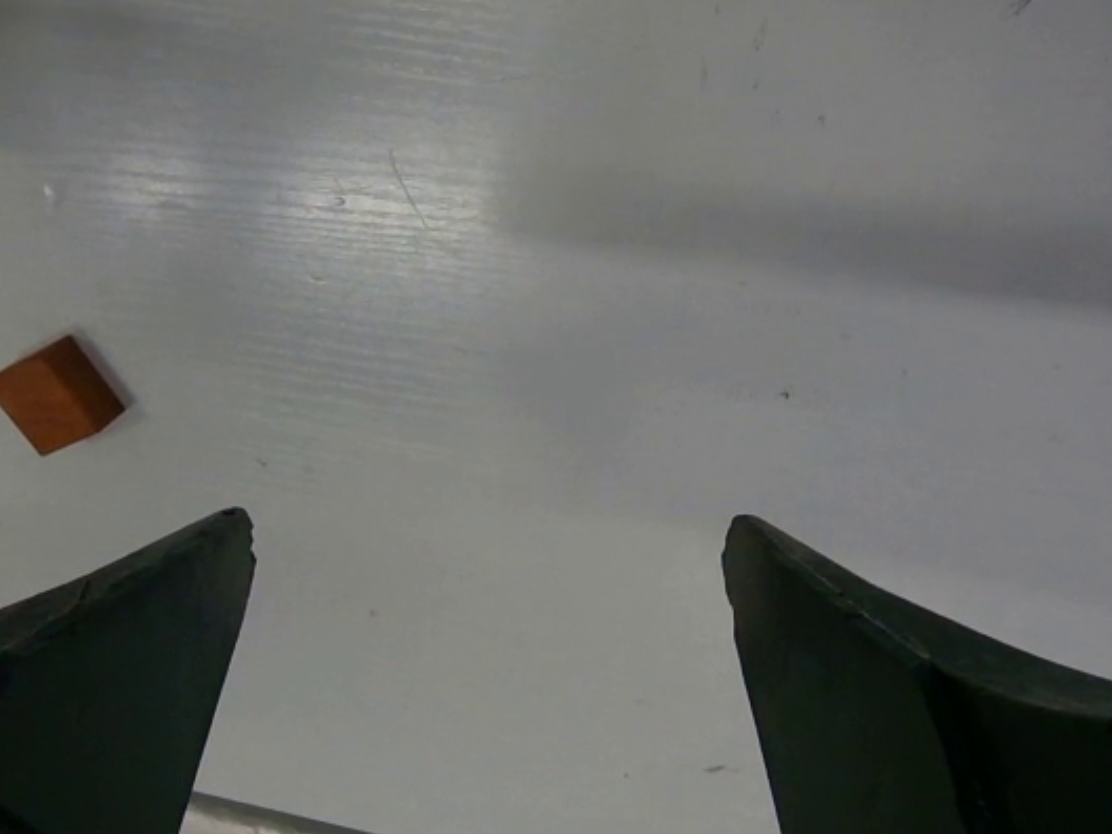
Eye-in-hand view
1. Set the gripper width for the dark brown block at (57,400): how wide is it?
1.3 in
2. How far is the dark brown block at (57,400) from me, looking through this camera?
10.1 in
